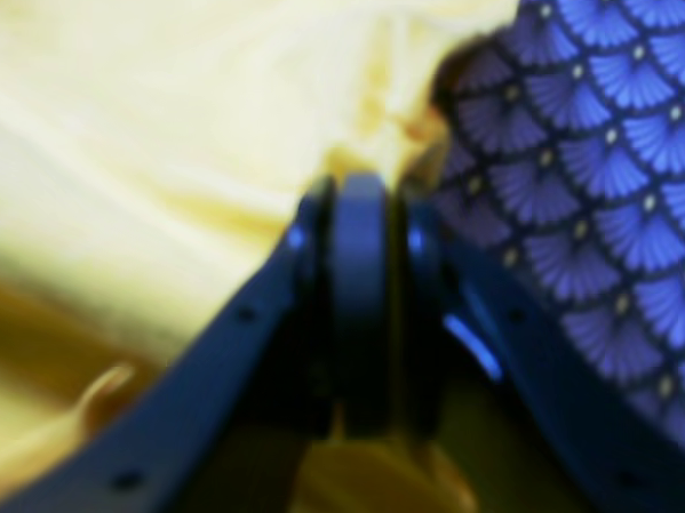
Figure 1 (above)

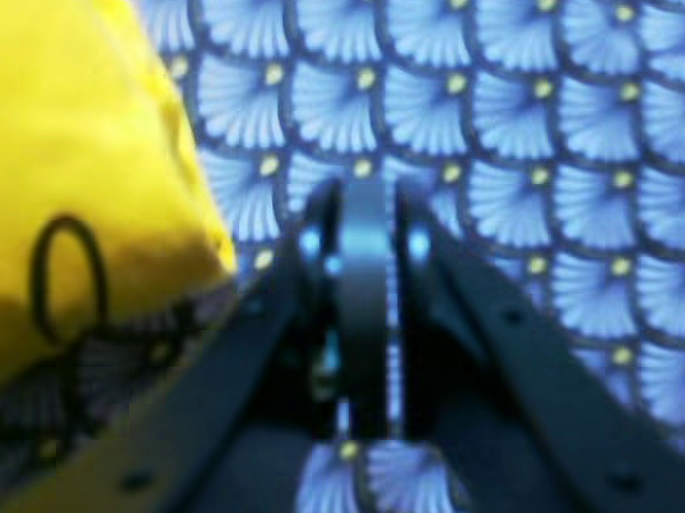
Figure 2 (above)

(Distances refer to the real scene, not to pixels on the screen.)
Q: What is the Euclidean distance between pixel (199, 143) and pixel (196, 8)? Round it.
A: 4 cm.
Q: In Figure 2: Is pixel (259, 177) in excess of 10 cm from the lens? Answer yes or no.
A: Yes.
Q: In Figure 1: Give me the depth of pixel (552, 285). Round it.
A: 20 cm.
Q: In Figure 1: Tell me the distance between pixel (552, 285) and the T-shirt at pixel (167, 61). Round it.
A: 15 cm.
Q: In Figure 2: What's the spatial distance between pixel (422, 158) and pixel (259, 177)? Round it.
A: 5 cm.
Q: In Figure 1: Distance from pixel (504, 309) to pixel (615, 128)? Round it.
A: 17 cm.
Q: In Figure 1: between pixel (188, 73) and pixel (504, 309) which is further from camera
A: Pixel (188, 73).
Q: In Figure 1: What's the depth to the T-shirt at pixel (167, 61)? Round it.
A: 22 cm.
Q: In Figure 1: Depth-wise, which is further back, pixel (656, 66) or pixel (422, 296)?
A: Pixel (656, 66).
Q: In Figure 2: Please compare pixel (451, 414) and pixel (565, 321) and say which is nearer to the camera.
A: Pixel (451, 414).
